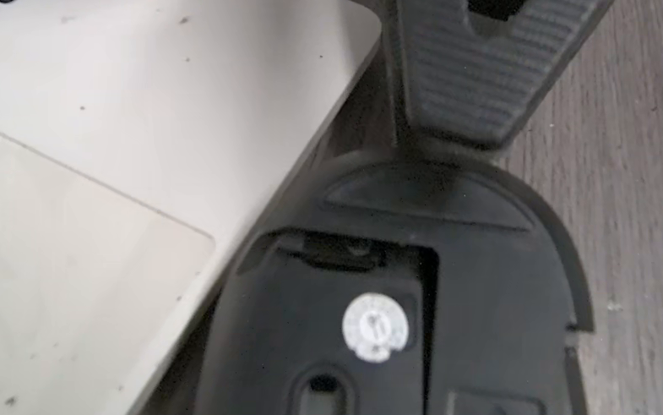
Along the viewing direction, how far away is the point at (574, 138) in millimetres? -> 162
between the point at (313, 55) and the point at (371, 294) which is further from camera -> point at (313, 55)
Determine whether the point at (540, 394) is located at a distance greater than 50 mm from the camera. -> Yep.
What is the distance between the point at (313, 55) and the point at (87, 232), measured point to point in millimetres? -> 74
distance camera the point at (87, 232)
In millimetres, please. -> 126
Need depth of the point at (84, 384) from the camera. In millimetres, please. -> 109
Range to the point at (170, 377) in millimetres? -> 114
